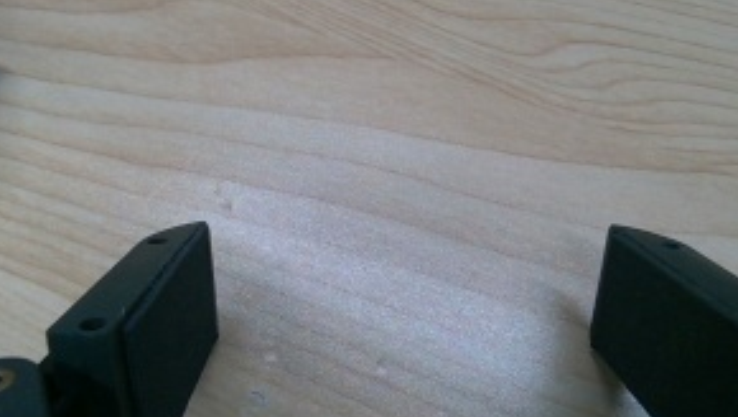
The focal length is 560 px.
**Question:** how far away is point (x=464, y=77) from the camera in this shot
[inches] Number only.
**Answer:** 5.3

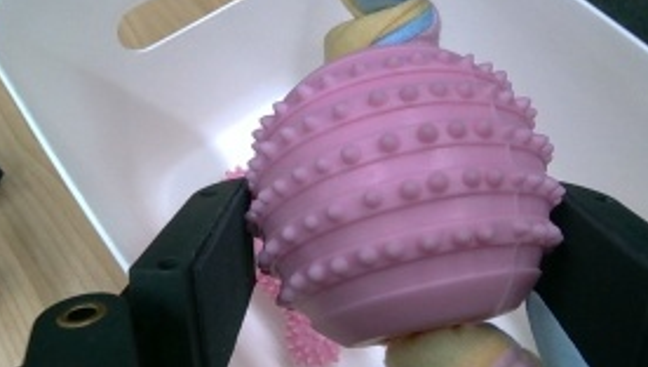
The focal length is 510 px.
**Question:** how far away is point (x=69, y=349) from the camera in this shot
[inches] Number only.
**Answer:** 2.4

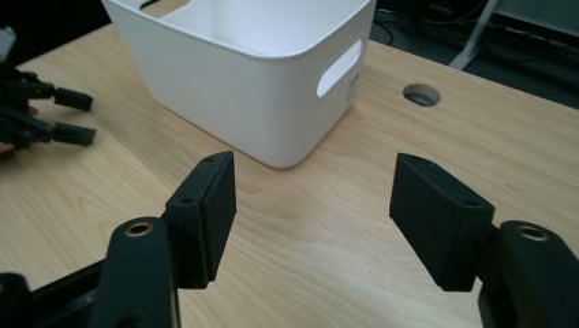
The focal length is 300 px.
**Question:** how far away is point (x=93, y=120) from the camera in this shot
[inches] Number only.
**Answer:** 15.4

